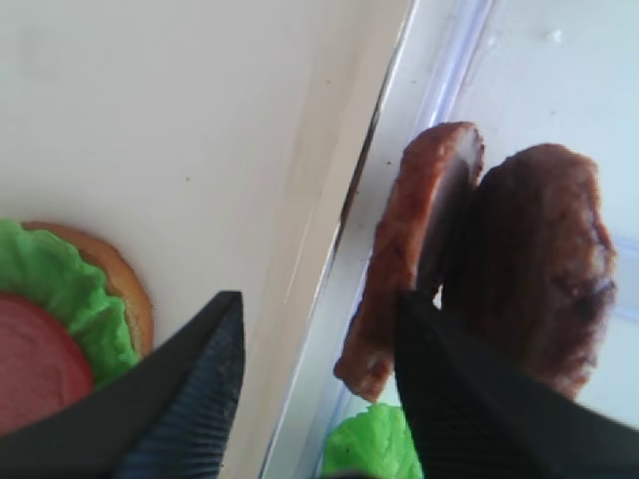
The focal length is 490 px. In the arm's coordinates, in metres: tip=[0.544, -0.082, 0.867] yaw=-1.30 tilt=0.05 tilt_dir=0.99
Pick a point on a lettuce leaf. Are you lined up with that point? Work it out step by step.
Lettuce leaf: at (43, 268)
Spot straight below the gripper: (326, 216)
Gap right in the image: about -0.108 m
Gap up in the image: about -0.016 m
Image right, in the arm's axes = (cos(yaw), sin(yaw)) = (cos(-1.30), sin(-1.30)) = (0.267, -0.964)
Image up, in the arm's axes = (-sin(yaw), cos(yaw)) = (0.964, 0.267)
Move = gap right * image right + gap up * image up = -0.108 * (0.267, -0.964) + (-0.016) * (0.964, 0.267) = (-0.044, 0.100) m
Target = tip + move = (0.544, -0.082) + (-0.044, 0.100) = (0.500, 0.018) m
Length of the move = sqrt((-0.044)^2 + 0.100^2) = 0.109 m
Lined up (within 0.02 m)? 0.109 >= 0.02, so no
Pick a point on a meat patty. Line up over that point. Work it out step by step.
Meat patty: at (529, 284)
Spot straight below the gripper: (326, 216)
Gap right in the image: about 0.052 m
Gap up in the image: about 0.011 m, ignoring height (the point only appears below the landing spot because of the viewpoint)
Image right, in the arm's axes = (cos(yaw), sin(yaw)) = (cos(-1.30), sin(-1.30)) = (0.267, -0.964)
Image up, in the arm's axes = (-sin(yaw), cos(yaw)) = (0.964, 0.267)
Move = gap right * image right + gap up * image up = 0.052 * (0.267, -0.964) + 0.011 * (0.964, 0.267) = (0.024, -0.047) m
Target = tip + move = (0.544, -0.082) + (0.024, -0.047) = (0.568, -0.129) m
Length of the move = sqrt(0.024^2 + (-0.047)^2) = 0.053 m
Lined up before moving (within 0.02 m)? 0.053 >= 0.02, so no
